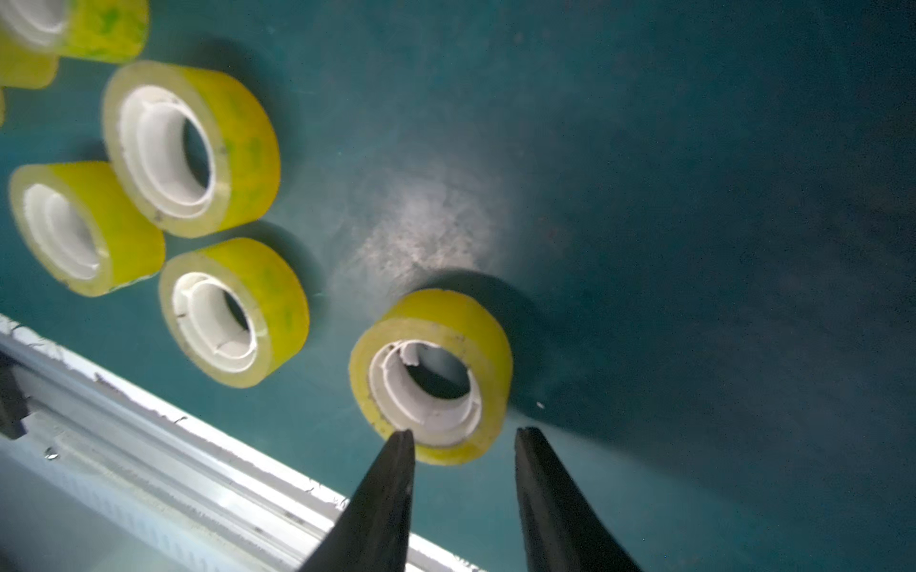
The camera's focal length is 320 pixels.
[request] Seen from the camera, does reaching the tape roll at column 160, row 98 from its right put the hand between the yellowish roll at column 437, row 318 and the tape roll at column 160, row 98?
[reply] yes
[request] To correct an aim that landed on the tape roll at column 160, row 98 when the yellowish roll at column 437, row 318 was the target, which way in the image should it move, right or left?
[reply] right
